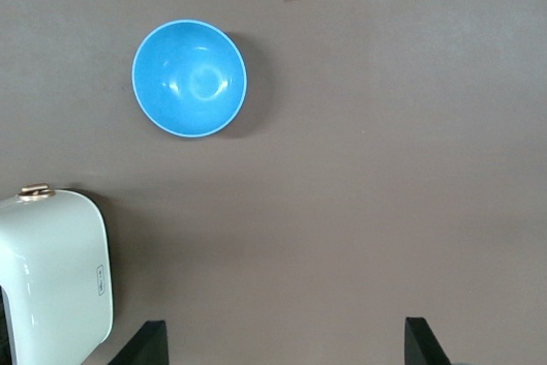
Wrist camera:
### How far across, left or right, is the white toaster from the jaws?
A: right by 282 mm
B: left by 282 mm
B

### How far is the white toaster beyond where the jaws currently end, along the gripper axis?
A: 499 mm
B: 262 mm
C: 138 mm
B

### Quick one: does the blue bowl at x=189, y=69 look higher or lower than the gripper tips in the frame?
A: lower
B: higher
B

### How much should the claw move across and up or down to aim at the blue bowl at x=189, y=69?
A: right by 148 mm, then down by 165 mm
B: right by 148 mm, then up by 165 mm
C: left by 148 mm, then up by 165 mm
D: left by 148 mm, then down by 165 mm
C

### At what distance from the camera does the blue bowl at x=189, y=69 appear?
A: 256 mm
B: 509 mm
B

